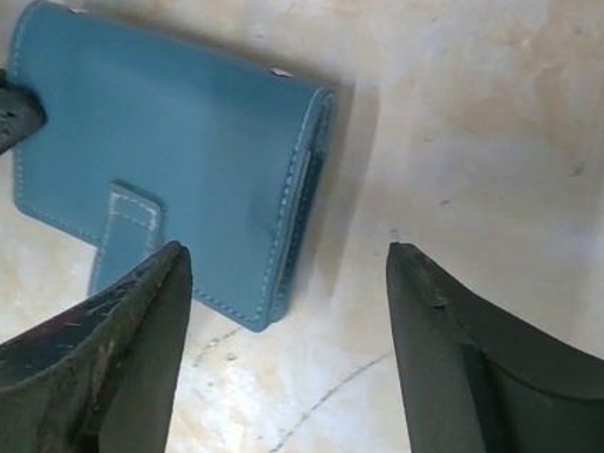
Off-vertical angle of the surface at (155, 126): 85 deg
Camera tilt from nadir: 33 deg
